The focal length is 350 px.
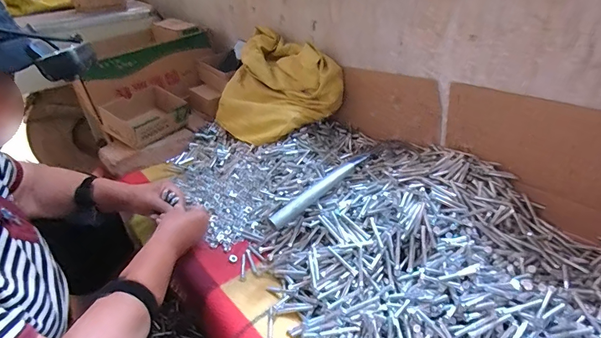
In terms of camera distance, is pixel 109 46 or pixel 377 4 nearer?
pixel 377 4

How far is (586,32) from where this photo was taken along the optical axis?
1.465ft

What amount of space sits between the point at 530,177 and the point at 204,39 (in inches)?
36.31

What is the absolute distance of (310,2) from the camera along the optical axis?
2.584ft

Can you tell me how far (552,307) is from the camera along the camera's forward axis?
44.2cm

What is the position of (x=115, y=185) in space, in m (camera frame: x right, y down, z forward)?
(-0.373, 0.033, 0.717)

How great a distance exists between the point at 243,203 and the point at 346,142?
0.876 ft

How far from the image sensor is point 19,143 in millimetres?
1266

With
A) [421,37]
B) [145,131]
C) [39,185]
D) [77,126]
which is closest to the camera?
[421,37]

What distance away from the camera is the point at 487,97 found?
1.915 feet

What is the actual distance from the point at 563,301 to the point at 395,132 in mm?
402

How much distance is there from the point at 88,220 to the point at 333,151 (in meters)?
0.524

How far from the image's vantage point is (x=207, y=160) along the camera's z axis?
88.2 cm

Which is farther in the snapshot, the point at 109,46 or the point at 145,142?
the point at 109,46

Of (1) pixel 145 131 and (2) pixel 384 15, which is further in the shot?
(1) pixel 145 131

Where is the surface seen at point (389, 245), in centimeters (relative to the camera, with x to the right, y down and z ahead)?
(13.5, 11.5, 53.5)

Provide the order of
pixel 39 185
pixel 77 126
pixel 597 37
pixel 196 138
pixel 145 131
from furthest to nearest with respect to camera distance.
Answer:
pixel 77 126 > pixel 196 138 > pixel 145 131 > pixel 39 185 > pixel 597 37

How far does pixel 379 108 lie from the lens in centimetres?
74.5

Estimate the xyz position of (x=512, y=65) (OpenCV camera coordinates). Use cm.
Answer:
(31.5, -15.4, 52.8)

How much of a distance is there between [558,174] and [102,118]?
3.223 ft

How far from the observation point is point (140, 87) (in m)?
1.005

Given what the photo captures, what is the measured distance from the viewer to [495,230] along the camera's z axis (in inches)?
21.45

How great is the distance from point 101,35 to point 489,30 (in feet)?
3.484
